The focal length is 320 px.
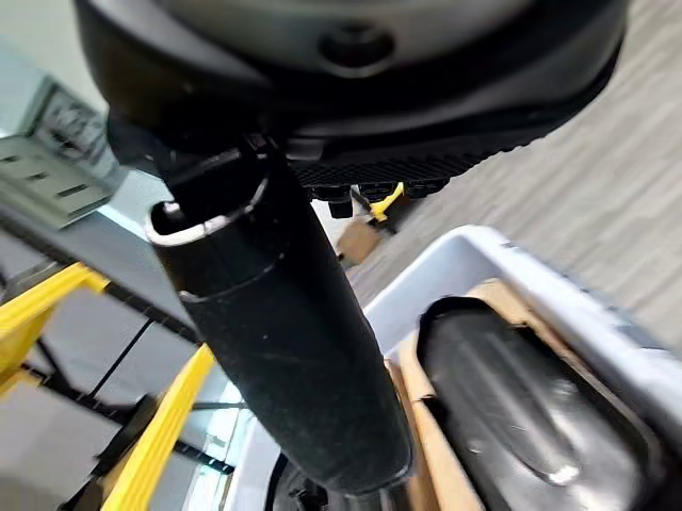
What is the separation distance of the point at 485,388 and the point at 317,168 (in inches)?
12.16

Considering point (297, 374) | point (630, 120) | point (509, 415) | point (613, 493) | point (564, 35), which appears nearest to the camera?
point (564, 35)

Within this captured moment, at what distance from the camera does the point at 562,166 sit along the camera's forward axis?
1.114m

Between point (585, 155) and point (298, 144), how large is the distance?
1326 millimetres

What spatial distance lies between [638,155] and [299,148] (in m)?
1.220

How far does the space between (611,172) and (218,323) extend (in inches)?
48.14

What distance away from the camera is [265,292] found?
61 mm

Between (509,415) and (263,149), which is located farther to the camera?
(509,415)

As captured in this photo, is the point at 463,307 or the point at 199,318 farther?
the point at 463,307

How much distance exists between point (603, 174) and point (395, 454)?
120.2 cm

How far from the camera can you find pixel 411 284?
491 millimetres

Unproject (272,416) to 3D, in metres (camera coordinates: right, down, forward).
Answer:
(-0.015, 0.034, 0.073)

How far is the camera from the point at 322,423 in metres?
0.074

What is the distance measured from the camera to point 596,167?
3.250ft

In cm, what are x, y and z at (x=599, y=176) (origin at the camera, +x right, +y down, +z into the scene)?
(77.5, -26.5, 96.0)

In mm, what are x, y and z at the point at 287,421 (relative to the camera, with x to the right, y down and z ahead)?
(-12, 35, 73)

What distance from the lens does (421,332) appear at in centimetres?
42.5

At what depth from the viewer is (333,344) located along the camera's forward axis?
2.69 inches

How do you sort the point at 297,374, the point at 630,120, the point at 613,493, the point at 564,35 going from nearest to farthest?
the point at 564,35 < the point at 297,374 < the point at 613,493 < the point at 630,120

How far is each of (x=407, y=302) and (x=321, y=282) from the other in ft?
1.470

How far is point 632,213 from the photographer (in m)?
0.812

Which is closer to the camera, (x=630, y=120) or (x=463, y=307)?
(x=463, y=307)

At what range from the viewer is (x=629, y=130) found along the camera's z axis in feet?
3.197
